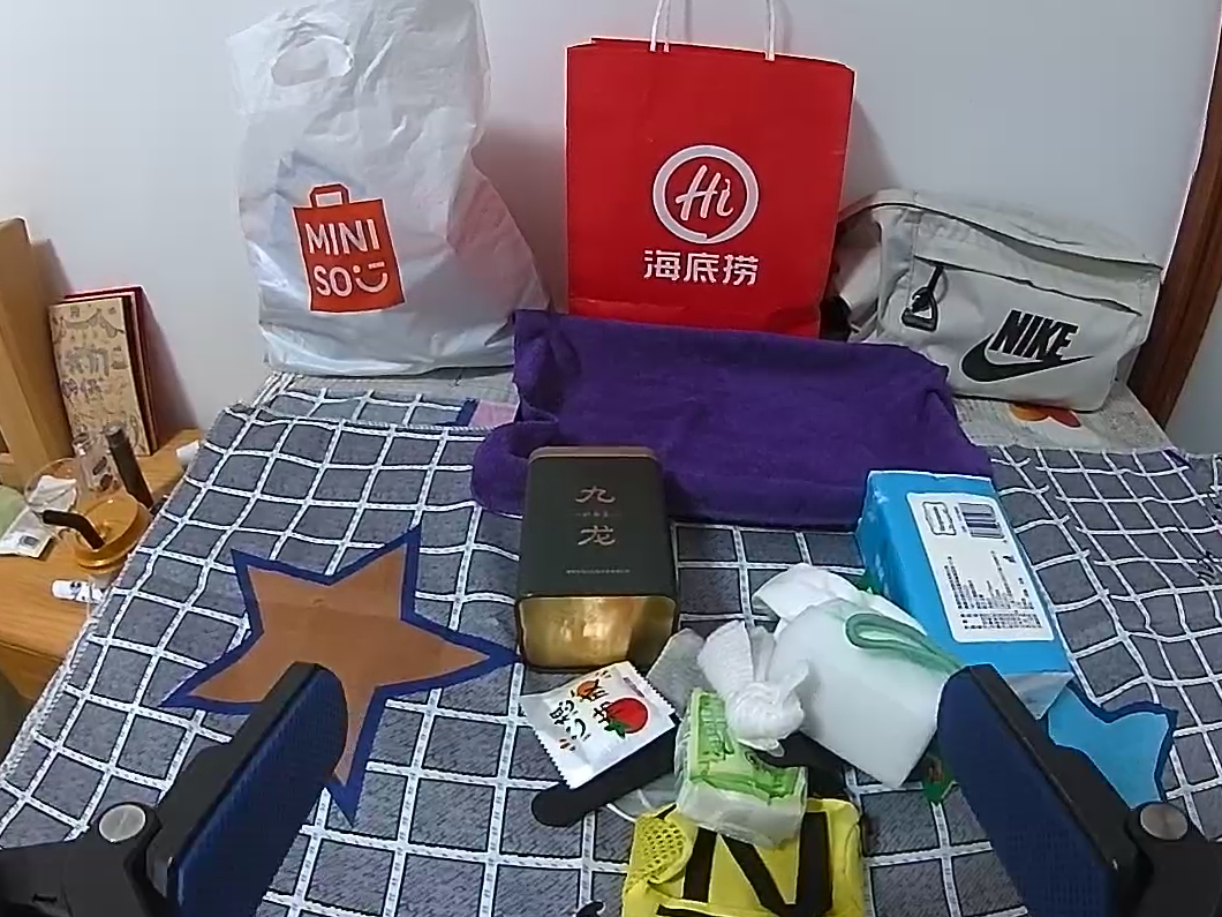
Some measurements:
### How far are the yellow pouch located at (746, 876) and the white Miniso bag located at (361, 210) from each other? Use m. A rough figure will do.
About 0.48 m.

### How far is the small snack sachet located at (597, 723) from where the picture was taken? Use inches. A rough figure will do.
Looks like 13 in.

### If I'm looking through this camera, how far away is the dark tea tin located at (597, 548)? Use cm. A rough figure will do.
It's about 35 cm away.

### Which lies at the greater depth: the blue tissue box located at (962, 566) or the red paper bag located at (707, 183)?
It would be the red paper bag.

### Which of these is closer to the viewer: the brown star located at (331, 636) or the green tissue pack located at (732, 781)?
The green tissue pack, I think.

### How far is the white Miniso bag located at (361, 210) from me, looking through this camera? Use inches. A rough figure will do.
I'd estimate 18 in.

